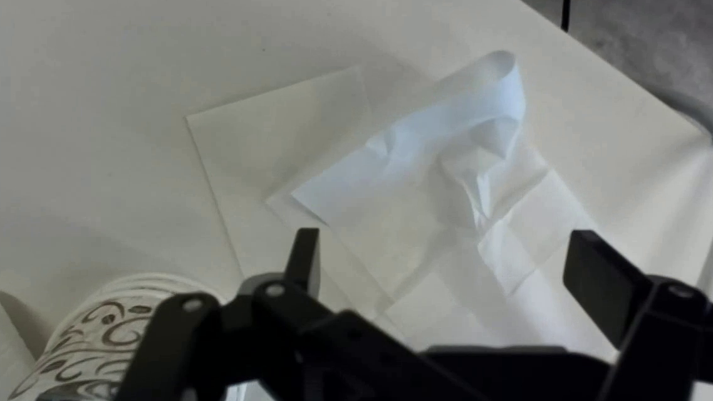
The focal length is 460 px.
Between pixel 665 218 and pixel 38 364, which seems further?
pixel 665 218

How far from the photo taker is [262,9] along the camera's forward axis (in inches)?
7.75

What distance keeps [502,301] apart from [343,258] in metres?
0.08

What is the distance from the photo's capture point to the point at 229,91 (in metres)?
0.20

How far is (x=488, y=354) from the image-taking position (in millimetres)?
96

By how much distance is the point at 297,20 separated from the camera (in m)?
0.20

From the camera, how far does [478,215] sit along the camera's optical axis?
0.723 feet

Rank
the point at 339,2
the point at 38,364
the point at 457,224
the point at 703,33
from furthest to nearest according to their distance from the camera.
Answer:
the point at 703,33 > the point at 457,224 > the point at 339,2 > the point at 38,364

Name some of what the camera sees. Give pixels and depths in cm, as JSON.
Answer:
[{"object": "flatter white sheet", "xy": [270, 130], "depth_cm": 20.7}]

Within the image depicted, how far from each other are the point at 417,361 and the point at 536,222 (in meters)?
0.16

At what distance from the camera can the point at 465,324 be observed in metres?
0.22

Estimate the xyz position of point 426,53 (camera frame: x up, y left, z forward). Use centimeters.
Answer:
(6.6, -3.1, 20.5)

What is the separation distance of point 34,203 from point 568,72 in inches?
9.90

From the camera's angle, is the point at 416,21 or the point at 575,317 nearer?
the point at 416,21

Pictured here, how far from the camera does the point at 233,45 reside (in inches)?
7.85

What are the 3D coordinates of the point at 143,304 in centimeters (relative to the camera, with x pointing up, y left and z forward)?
(-4.4, 9.0, 19.4)

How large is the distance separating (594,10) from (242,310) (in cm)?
107.8

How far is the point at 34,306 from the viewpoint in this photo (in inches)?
8.66
